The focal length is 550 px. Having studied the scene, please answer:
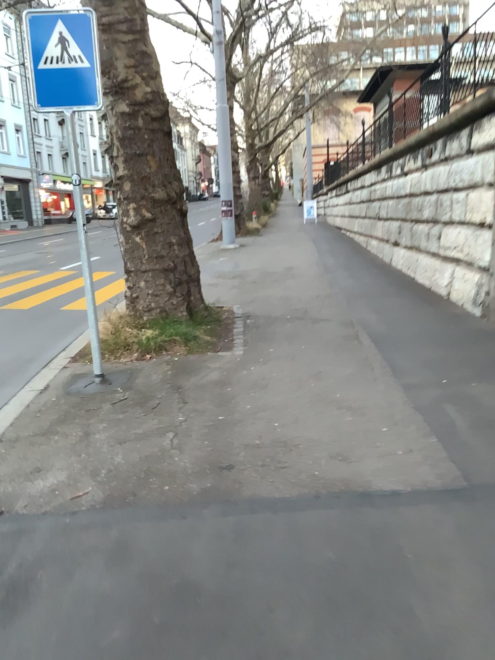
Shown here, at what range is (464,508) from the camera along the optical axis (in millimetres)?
2537

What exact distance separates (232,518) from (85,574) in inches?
27.6

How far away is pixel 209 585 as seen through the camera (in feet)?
7.10

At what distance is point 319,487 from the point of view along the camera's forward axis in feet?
9.28

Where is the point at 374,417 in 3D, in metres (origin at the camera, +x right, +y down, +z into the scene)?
(0.84, 0.62, 3.61)

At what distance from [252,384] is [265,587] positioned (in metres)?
2.41

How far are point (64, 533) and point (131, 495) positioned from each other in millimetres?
411

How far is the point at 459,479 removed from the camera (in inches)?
109

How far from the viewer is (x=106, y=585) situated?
2211mm

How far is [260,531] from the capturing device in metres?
2.50

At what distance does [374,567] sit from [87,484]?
165 centimetres

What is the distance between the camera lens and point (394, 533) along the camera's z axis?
2.38 m

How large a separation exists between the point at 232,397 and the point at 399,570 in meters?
2.23

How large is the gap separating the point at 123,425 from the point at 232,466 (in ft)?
3.42

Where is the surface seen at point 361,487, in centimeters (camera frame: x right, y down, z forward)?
(58, 84, 279)

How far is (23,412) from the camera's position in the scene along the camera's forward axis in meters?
4.23

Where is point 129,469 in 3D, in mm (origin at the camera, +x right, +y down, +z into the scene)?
(-685, 854, 3203)

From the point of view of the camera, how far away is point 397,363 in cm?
459
